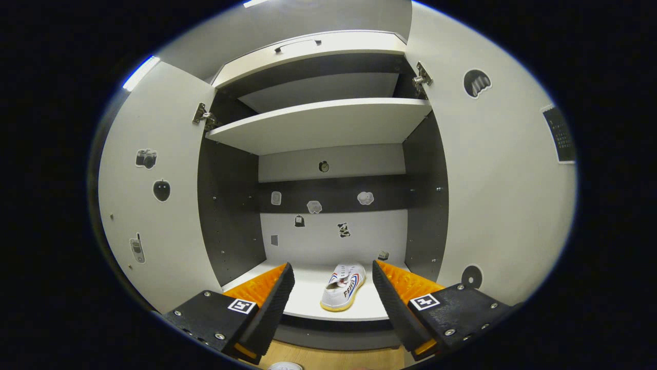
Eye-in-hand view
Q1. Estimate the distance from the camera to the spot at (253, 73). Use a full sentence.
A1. The camera sees the spot at (253, 73) at a depth of 26.8cm.

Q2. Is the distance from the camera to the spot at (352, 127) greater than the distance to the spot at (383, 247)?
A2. Nope.

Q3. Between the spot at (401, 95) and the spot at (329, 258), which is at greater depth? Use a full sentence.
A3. Between the spot at (401, 95) and the spot at (329, 258), the one lying at greater depth is the spot at (329, 258).

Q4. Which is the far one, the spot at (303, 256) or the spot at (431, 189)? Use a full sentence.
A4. Checking the spot at (303, 256) against the spot at (431, 189), the farther from the camera turns out to be the spot at (303, 256).

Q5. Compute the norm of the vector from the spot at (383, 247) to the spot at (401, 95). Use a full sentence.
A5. The distance from the spot at (383, 247) to the spot at (401, 95) is 48.5cm.

